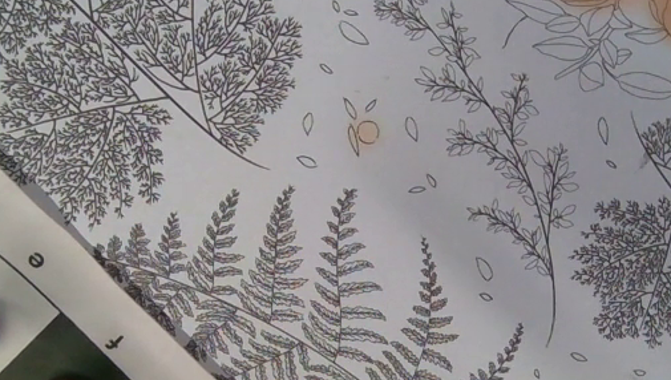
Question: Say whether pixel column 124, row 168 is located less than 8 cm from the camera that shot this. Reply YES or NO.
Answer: NO

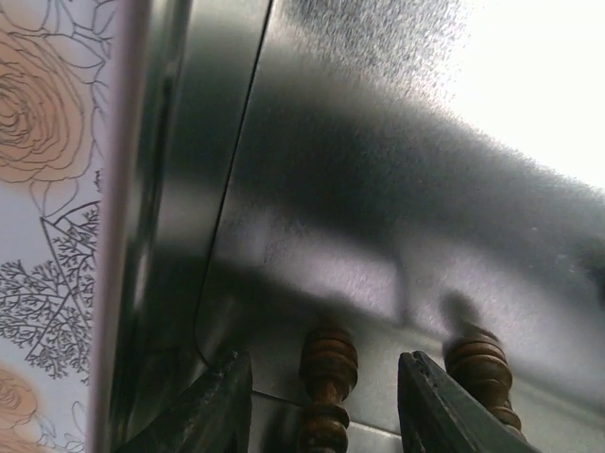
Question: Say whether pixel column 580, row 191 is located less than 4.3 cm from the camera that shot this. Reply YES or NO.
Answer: NO

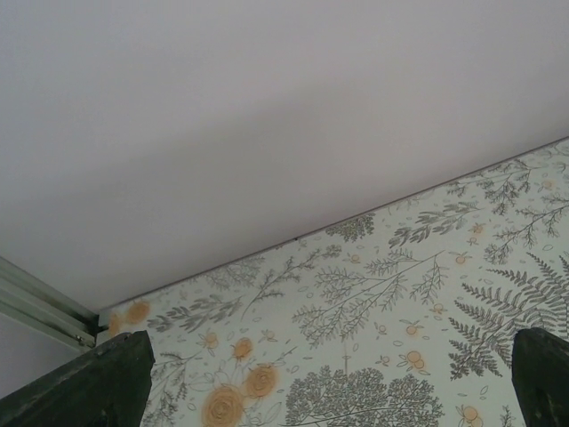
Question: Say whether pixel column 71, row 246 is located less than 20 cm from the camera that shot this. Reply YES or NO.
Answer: NO

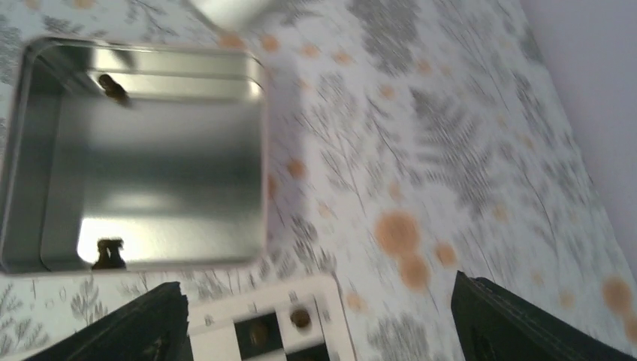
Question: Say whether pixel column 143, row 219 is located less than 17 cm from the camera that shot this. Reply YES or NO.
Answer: NO

